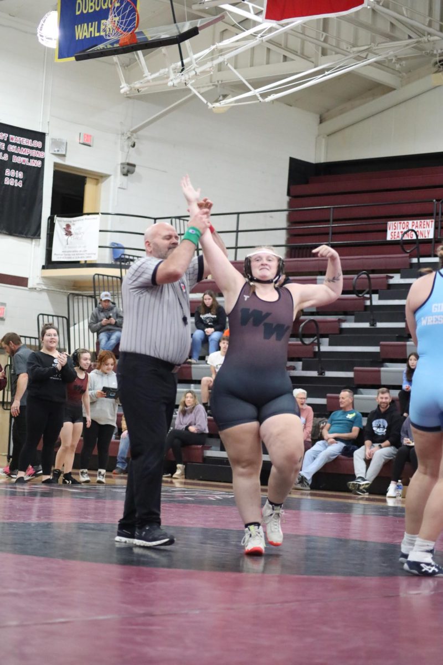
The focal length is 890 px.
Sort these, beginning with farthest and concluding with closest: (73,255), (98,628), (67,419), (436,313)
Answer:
(73,255)
(67,419)
(436,313)
(98,628)

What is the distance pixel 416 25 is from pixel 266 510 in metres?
13.9

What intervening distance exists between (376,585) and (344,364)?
10.4 m

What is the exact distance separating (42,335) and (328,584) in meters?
6.79

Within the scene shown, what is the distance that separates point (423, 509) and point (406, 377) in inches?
271

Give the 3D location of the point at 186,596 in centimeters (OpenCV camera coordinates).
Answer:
(-11, 84, 287)

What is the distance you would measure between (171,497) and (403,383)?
430 centimetres

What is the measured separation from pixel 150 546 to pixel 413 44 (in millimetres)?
14818

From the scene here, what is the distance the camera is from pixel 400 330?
1370 cm

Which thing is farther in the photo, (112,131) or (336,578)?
(112,131)

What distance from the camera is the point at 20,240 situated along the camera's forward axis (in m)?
18.6

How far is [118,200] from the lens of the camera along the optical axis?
20.1 meters

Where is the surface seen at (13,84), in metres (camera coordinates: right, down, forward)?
(-4.28, -5.10, 18.41)

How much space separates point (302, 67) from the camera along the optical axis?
723 inches

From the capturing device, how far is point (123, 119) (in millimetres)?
20156

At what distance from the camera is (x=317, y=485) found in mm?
11641

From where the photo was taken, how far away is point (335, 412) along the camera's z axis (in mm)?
11766

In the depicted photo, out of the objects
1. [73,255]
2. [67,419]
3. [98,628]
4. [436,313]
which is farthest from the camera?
[73,255]

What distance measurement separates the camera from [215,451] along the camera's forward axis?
12180mm

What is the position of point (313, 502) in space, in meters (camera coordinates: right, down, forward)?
(0.89, 1.63, 8.60)

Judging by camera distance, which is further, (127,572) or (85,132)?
(85,132)

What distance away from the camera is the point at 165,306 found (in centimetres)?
437

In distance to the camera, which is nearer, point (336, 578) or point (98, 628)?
point (98, 628)
